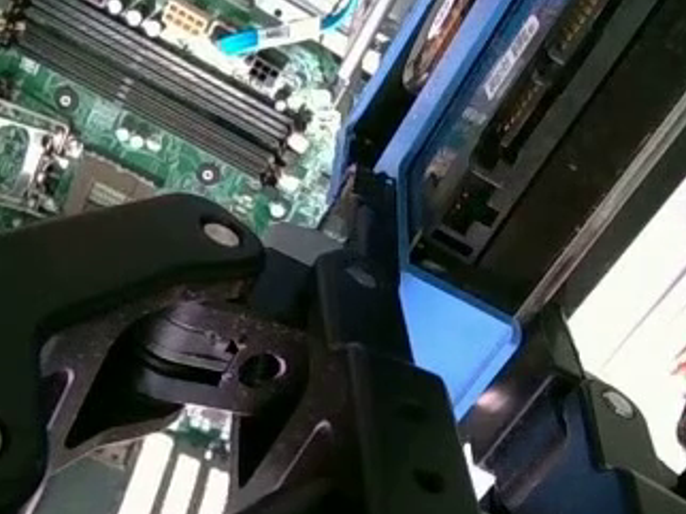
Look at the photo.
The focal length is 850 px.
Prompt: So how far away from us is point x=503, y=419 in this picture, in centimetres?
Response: It's 13.3 cm away.

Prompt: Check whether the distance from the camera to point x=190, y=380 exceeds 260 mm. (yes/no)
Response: No.

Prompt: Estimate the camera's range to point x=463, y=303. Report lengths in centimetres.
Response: Estimated at 14.1 cm.

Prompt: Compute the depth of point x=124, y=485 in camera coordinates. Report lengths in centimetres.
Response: Around 46.6 cm.

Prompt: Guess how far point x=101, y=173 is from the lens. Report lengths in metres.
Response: That's 0.438 m.

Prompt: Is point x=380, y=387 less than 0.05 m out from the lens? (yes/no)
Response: No.

